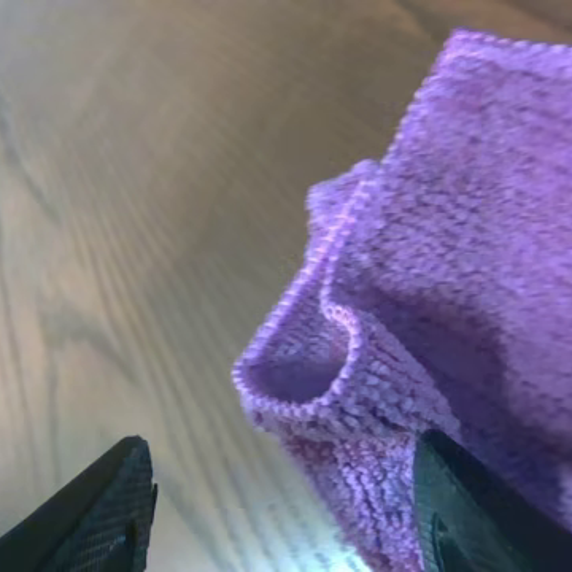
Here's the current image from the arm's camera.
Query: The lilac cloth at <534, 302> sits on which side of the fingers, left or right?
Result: right
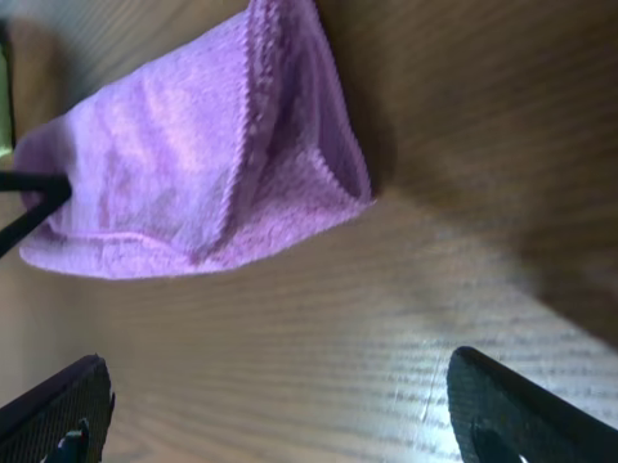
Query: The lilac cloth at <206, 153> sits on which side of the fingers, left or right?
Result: left
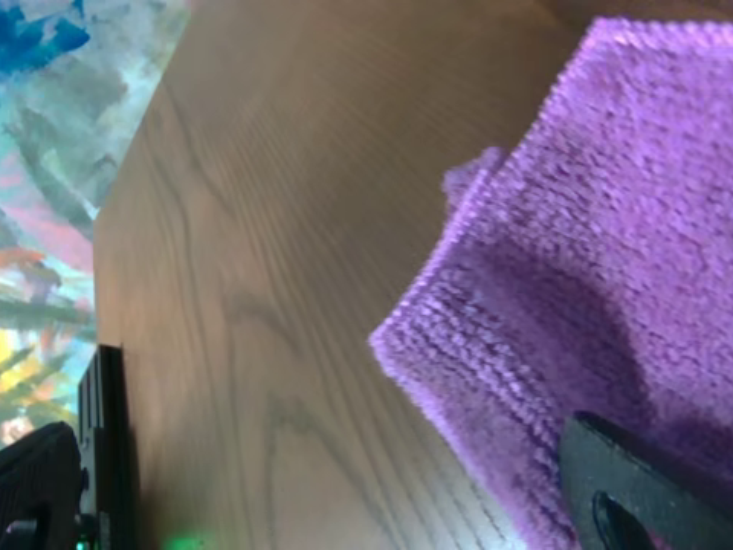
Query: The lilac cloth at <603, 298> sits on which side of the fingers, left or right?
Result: right
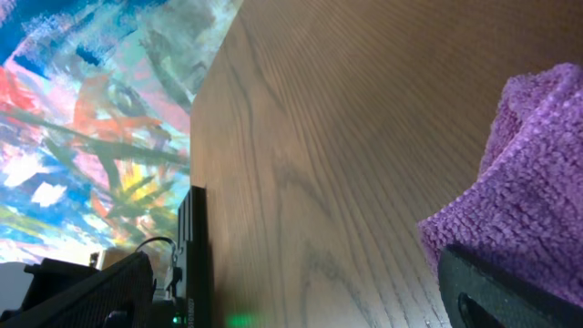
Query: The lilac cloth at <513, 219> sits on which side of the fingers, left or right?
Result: right
